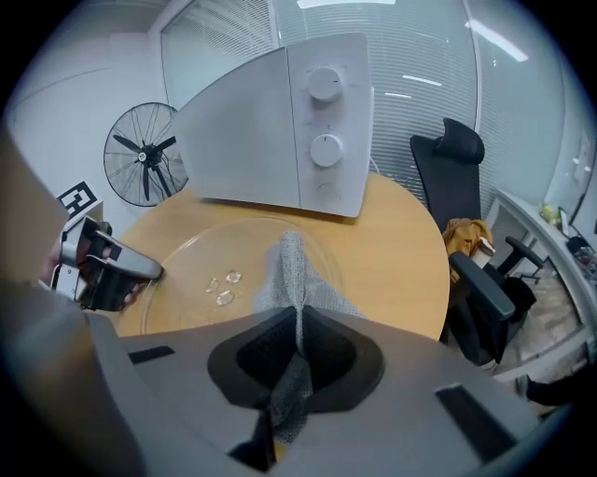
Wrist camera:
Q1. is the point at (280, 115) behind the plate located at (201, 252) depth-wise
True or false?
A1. False

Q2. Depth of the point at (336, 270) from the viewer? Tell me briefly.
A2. Approximately 6.4 inches.

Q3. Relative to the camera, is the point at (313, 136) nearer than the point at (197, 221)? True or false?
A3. True

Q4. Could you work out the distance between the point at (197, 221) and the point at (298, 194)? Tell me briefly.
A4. 9.8 inches or so.

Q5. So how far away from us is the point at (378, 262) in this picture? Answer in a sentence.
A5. The point at (378, 262) sits about 6.4 inches away.

